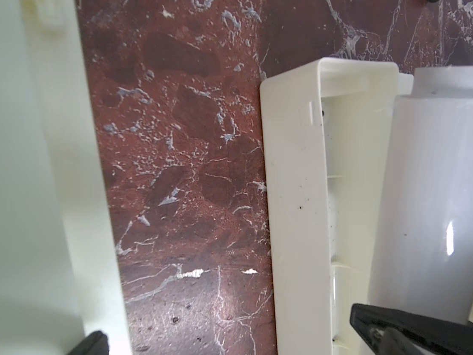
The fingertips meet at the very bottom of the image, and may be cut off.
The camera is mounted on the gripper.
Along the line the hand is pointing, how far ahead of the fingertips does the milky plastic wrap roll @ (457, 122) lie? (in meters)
0.066
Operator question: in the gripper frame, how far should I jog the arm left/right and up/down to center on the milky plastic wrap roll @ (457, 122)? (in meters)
0.099 right; 0.050 up
